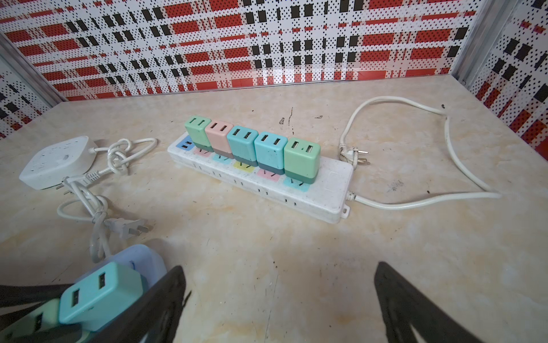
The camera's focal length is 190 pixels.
In the pointing direction, the distance still to close between the jaws and the power strip @ (x=318, y=199) is 0.130 meters.
The fingertips would draw level with the teal plug @ (x=96, y=299) after a forward move of 0.025 meters.
Measured from the fingertips in the gripper frame, the mint green plug @ (x=301, y=151) lies 0.028 meters to the right, 0.005 meters up and 0.144 meters forward.
I need to move sideways to line up with the teal plug @ (x=96, y=299), and the move is 0.137 meters to the left.
